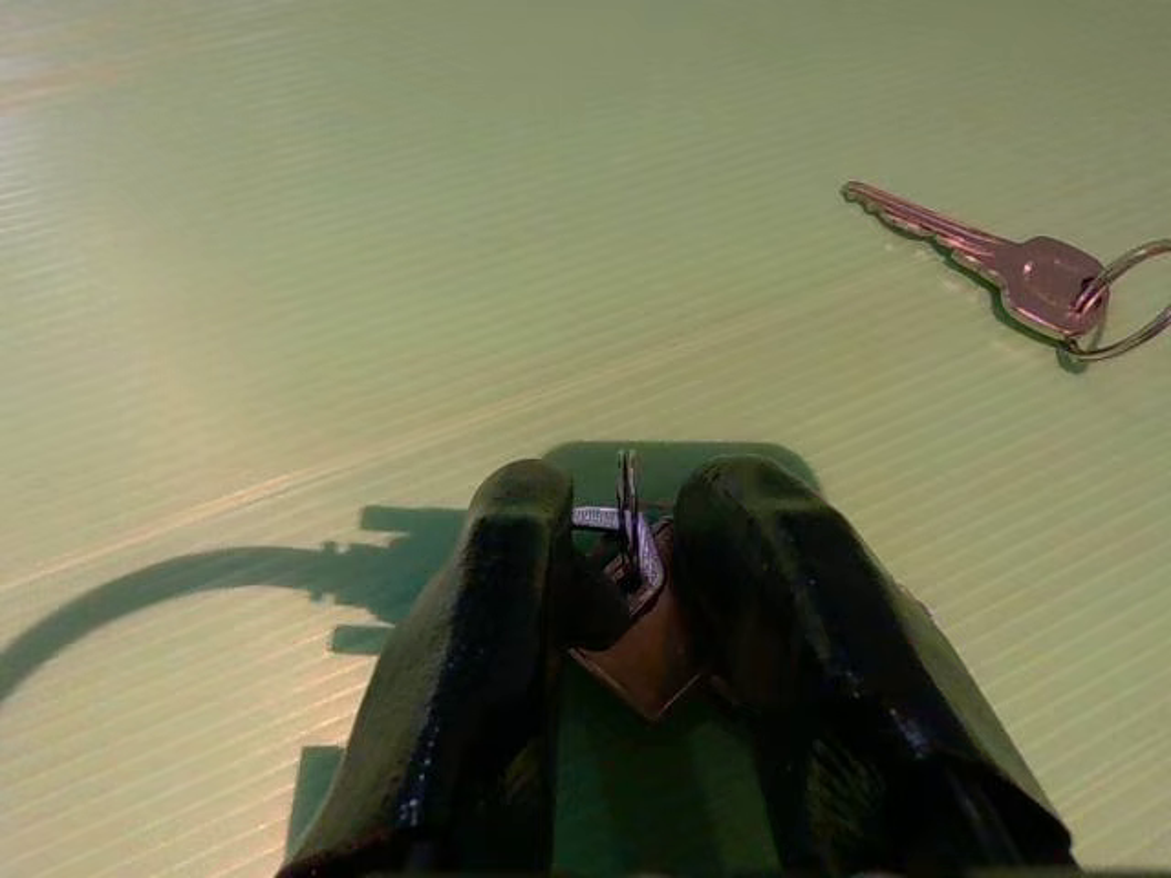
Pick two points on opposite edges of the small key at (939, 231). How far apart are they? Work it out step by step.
Actual span ≈ 5.2 cm
Endpoints: (847, 185), (1104, 313)
Span in the image = √((1104 − 847)² + (313 − 185)²) = 287 px
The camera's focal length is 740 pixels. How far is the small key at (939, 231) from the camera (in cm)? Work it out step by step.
Distance = focal length × actual span / span in the image = 740 × 5.2 / 287 = 13.4 cm
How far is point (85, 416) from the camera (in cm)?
11.6
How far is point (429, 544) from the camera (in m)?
0.11
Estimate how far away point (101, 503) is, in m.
0.11
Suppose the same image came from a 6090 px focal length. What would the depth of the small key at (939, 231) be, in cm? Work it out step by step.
Distance = focal length × actual span / span in the image = 6090 × 5.2 / 287 = 110.3 cm
